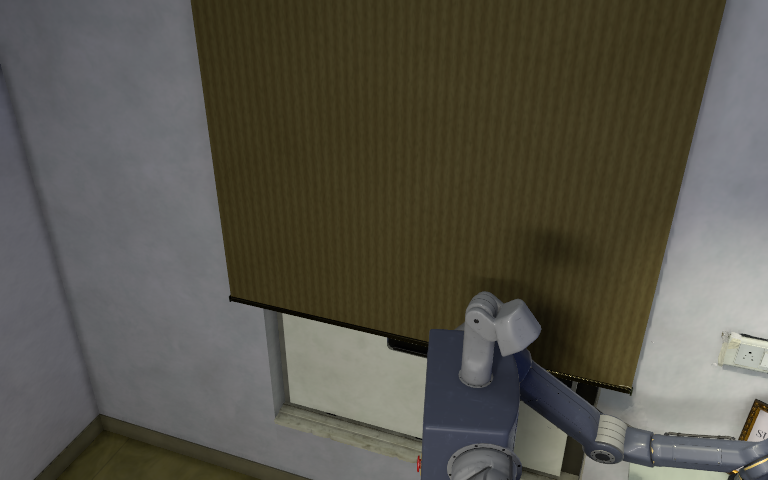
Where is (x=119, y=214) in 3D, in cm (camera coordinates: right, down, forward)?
(-92.5, -8.9, 240.6)

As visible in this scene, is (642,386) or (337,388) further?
(337,388)

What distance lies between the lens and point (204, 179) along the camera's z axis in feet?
7.195

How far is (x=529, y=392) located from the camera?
5.382 feet

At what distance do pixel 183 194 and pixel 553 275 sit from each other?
1209 millimetres

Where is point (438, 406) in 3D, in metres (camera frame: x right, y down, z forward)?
(0.104, 0.316, 1.308)

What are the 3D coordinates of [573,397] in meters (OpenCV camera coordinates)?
(0.463, 0.385, 1.680)

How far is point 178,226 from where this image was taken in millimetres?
2333

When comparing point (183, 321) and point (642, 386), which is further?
point (183, 321)

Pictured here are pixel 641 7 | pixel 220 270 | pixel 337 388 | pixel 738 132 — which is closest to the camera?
pixel 641 7

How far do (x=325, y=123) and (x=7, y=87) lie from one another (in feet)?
3.913

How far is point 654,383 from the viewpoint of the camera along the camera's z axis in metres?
1.971

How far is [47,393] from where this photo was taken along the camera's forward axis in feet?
8.964

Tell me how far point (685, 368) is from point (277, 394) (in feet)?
4.768

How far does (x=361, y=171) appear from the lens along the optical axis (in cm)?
191.3

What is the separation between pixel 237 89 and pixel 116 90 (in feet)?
1.570

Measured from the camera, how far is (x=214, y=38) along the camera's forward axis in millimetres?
1874

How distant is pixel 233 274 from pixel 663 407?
139.1cm

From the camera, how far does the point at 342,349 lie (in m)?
2.443

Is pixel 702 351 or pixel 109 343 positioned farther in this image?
pixel 109 343

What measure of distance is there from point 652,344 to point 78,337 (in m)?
2.214

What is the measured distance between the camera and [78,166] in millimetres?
2363

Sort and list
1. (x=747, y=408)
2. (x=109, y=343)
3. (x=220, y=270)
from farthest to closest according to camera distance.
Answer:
1. (x=109, y=343)
2. (x=220, y=270)
3. (x=747, y=408)
